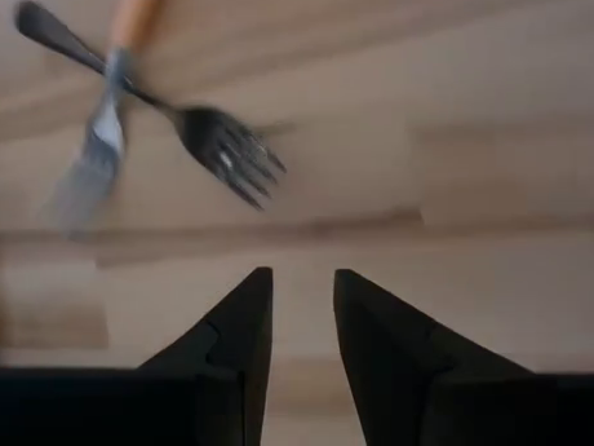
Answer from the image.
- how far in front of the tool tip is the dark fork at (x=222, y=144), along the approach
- 7.4 centimeters or so.
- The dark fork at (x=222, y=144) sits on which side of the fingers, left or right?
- Left!
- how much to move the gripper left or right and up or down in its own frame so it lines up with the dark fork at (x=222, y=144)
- You'd move 3.0 centimeters left and 2.5 centimeters up.
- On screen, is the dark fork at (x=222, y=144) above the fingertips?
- Yes.
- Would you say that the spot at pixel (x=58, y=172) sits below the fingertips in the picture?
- No.
